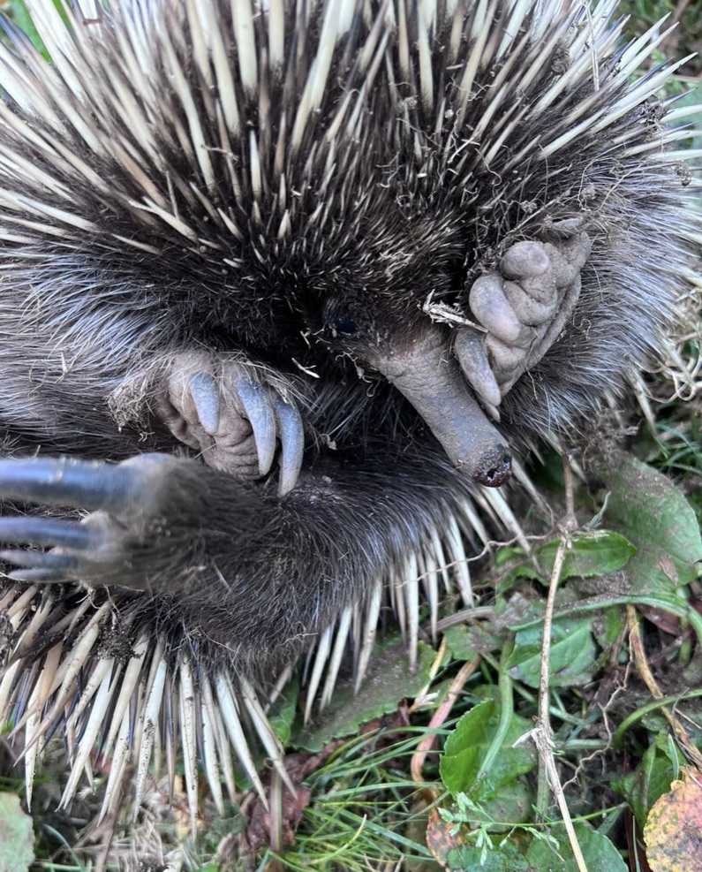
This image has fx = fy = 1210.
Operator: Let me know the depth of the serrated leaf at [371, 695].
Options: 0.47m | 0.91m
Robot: 0.47m
